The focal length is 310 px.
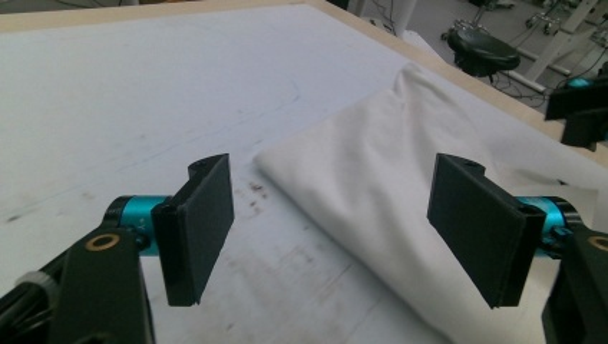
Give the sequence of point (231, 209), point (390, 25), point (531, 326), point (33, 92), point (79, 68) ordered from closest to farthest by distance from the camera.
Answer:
point (231, 209)
point (531, 326)
point (33, 92)
point (79, 68)
point (390, 25)

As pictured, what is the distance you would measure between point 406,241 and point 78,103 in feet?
0.80

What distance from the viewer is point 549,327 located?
0.07 m

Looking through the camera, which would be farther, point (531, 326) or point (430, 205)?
point (531, 326)

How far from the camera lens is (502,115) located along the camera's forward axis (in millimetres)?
359

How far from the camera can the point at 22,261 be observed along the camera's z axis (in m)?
0.14

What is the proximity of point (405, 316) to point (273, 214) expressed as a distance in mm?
92

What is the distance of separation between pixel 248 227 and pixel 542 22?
175.63 inches

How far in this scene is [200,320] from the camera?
14.2 cm

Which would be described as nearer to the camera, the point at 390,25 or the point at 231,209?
the point at 231,209

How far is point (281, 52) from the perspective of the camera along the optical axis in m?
0.35

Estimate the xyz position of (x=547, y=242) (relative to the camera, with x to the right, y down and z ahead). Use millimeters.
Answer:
(59, 17, 75)

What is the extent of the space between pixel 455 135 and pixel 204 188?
232 millimetres

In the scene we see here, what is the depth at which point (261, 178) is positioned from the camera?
0.21 metres

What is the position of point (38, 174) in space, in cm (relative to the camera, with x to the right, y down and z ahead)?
(-15.3, 0.1, 17.8)

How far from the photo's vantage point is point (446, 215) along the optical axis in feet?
0.33

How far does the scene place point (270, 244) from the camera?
0.18 m
